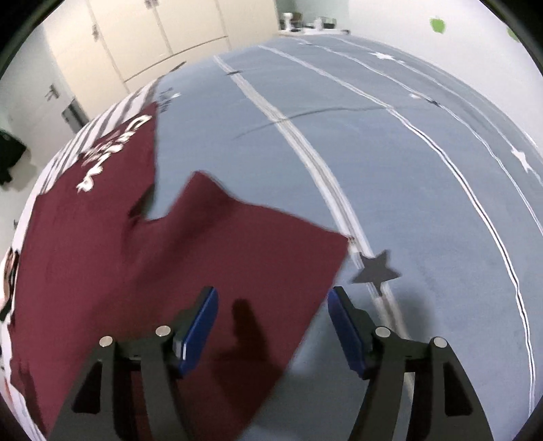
Operator: Is the point at (246, 73) nearer the camera than the point at (418, 201) is? Answer yes or no.
Robot: No
Operator: Is the point at (330, 190) nearer to the camera than the point at (275, 116), or the other way round?
Robot: point at (330, 190)
Operator: What depth would a depth sensor at the camera report for the point at (335, 399)? Report lengths in m.
Robot: 0.100
